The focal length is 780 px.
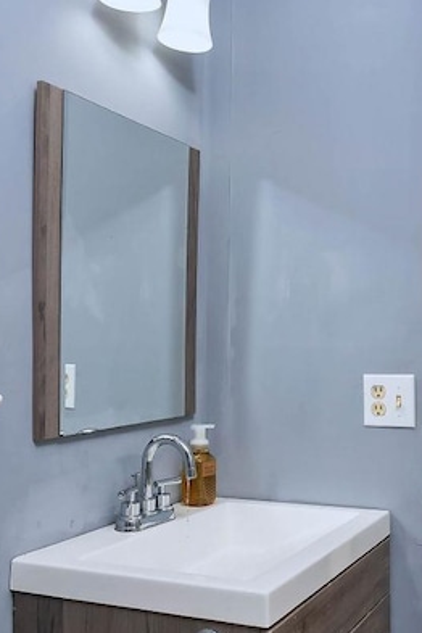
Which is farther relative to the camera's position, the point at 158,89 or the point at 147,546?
the point at 158,89

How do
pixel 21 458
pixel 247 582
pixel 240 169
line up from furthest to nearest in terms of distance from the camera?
pixel 240 169 → pixel 21 458 → pixel 247 582

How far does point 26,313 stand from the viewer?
1368 mm

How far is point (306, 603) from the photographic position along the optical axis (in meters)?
1.15

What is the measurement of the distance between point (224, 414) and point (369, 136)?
0.72 meters

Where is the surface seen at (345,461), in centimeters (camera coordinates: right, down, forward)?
(30, 33, 170)

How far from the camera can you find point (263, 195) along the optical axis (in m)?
1.85

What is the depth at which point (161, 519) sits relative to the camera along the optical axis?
156cm

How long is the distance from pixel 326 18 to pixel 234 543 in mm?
1184

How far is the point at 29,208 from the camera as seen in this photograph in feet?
4.56

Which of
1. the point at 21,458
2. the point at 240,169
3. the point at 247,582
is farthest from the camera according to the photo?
the point at 240,169

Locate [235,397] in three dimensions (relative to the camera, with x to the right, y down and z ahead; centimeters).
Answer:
(6, 19, 185)

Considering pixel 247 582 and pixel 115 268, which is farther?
pixel 115 268

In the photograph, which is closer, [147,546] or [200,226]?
[147,546]

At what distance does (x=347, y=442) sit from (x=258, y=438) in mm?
222

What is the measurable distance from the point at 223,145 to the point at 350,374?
0.64m

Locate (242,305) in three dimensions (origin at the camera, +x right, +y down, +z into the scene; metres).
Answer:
(0.08, -0.02, 1.86)

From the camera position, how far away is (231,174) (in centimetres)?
190

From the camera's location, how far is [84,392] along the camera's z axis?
4.87 ft

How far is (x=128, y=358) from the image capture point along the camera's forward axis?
63.1 inches

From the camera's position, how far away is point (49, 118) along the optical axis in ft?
4.63

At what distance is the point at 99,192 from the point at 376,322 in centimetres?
63

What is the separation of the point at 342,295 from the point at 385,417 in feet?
0.95
